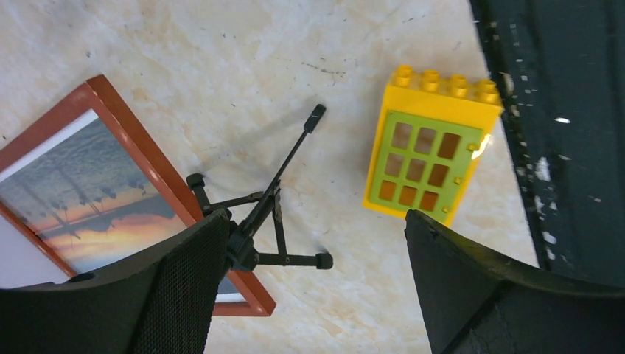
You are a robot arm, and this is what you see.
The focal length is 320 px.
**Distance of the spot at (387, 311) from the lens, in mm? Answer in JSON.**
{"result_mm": 354}

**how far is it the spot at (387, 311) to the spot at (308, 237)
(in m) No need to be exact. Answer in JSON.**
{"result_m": 0.13}

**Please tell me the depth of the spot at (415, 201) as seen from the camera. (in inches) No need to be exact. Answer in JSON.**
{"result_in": 9}

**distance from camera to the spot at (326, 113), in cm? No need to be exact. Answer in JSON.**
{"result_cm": 24}

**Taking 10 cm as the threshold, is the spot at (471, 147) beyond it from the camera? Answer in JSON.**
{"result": true}

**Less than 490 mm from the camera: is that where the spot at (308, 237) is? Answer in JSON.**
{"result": true}

